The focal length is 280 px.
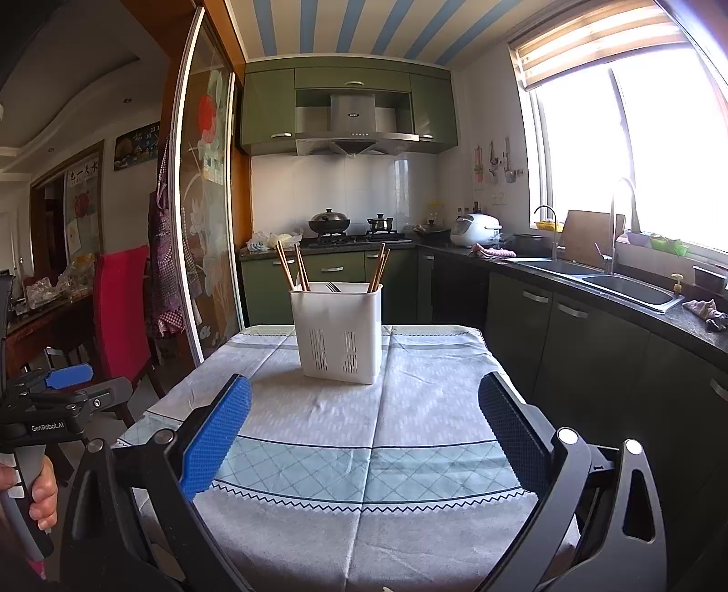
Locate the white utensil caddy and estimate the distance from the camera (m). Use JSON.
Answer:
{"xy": [336, 334], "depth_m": 0.437}

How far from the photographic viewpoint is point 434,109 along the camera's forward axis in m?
1.887

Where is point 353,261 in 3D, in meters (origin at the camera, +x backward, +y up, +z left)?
(-1.956, 0.273, 0.058)

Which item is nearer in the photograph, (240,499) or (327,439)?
(240,499)

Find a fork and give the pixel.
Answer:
(333, 286)

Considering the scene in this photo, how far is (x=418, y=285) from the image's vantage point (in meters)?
2.066

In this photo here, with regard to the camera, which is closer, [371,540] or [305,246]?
[371,540]

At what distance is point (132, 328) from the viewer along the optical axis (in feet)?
3.167

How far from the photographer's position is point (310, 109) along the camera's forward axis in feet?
6.683

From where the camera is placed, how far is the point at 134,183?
1914 millimetres

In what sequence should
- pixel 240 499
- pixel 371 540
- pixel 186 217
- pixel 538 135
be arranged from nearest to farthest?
pixel 371 540 → pixel 240 499 → pixel 186 217 → pixel 538 135

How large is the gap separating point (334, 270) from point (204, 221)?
96.8 cm

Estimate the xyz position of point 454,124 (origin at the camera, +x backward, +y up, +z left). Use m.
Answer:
(-1.949, 1.498, -0.788)

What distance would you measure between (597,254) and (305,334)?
1331 mm

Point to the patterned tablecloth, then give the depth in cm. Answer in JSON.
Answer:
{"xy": [345, 455], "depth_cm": 30.2}

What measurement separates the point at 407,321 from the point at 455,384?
1743 millimetres

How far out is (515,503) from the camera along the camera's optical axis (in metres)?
0.200

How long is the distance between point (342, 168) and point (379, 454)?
2.399 metres

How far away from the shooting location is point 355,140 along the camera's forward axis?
188.7 cm

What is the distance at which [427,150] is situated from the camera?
2.250 meters
